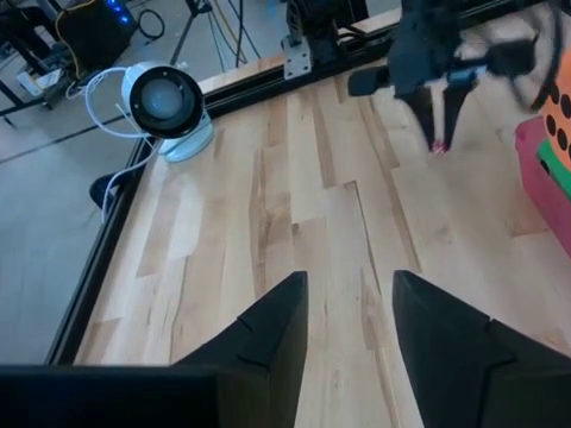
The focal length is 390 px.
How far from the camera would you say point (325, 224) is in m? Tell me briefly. 0.450m or so.
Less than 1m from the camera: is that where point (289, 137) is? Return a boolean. true
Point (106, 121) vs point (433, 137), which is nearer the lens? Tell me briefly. Looks like point (433, 137).
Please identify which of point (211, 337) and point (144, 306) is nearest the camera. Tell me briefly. Point (211, 337) is nearer.
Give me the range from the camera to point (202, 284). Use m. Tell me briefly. Point (202, 284) sits about 0.461m away.
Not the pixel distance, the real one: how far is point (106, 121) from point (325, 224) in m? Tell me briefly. Close to 3.311m.
